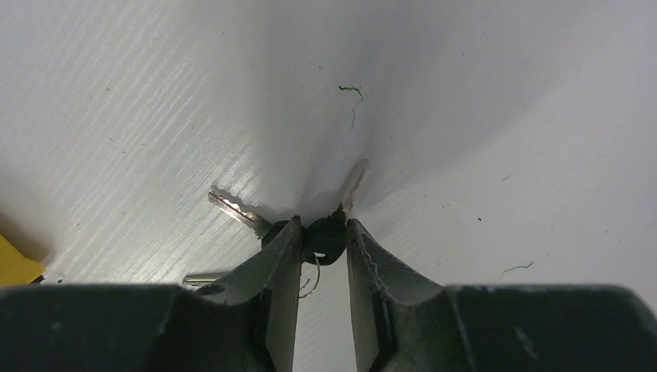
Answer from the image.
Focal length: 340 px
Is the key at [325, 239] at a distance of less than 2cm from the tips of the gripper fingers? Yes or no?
yes
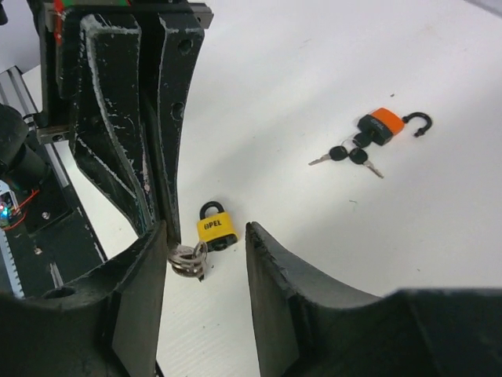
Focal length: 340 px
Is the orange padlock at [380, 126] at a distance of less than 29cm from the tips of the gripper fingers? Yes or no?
no
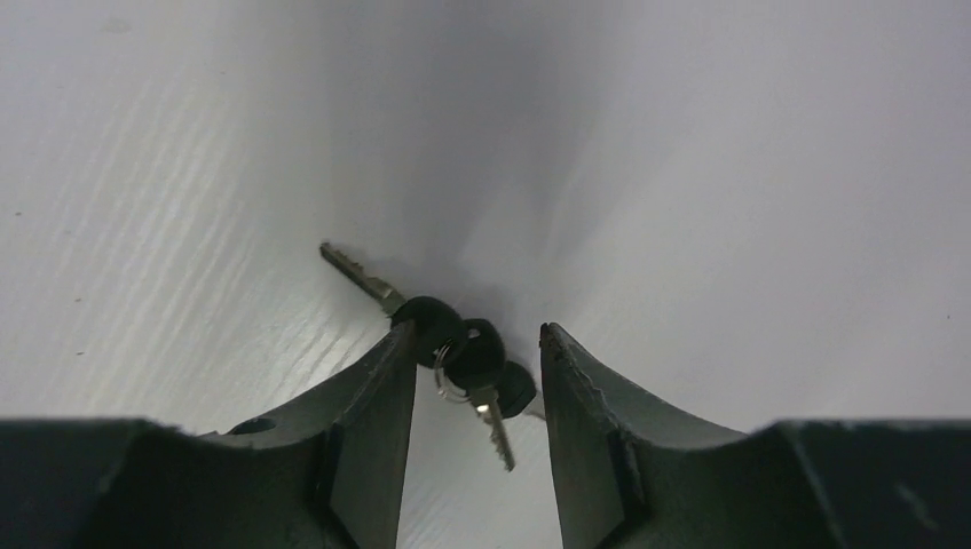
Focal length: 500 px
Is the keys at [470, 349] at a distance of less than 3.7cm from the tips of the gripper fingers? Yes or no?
yes
